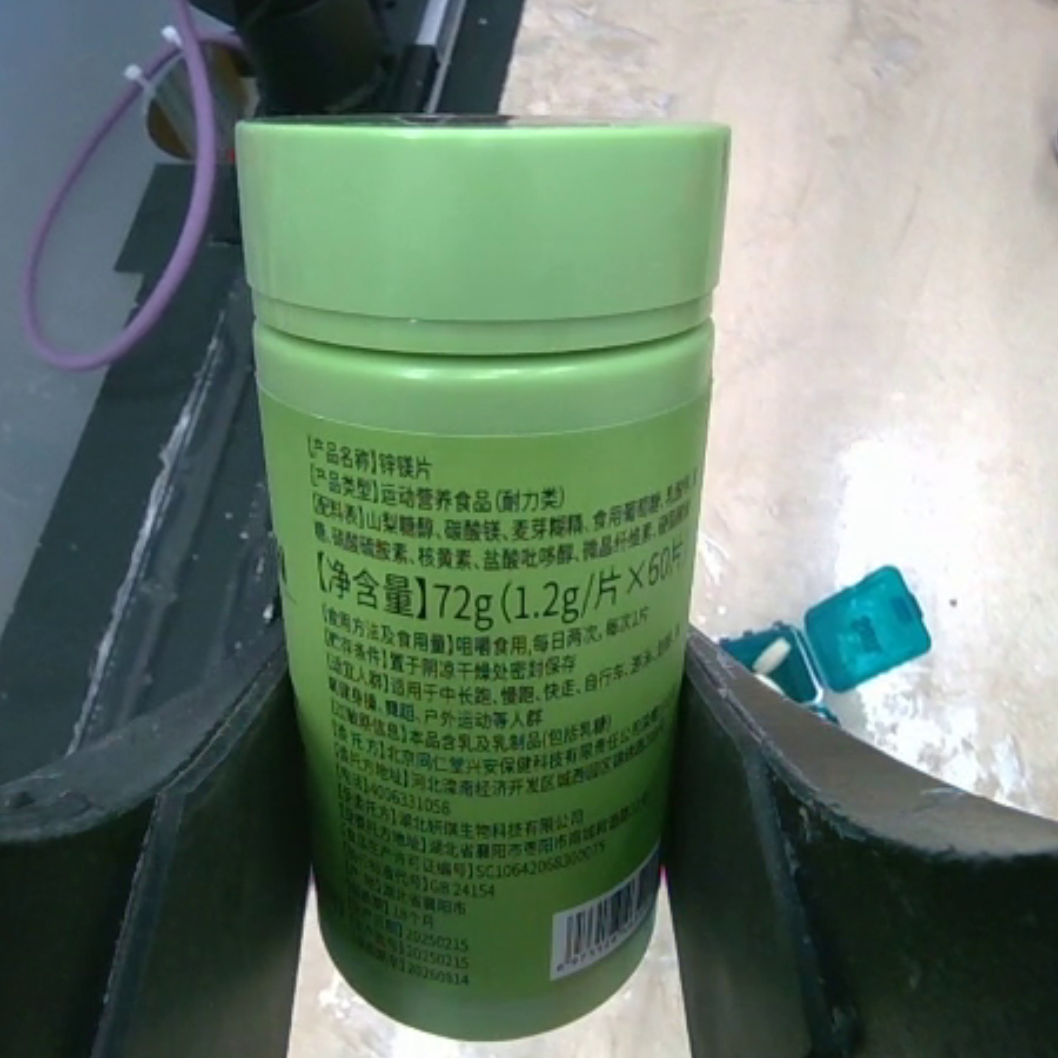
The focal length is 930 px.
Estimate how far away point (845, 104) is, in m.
0.404
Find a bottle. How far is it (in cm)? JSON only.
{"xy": [483, 288], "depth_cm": 7.6}
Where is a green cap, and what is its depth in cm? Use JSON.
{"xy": [398, 233], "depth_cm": 7.5}
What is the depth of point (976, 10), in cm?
41.1
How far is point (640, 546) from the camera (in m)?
0.093
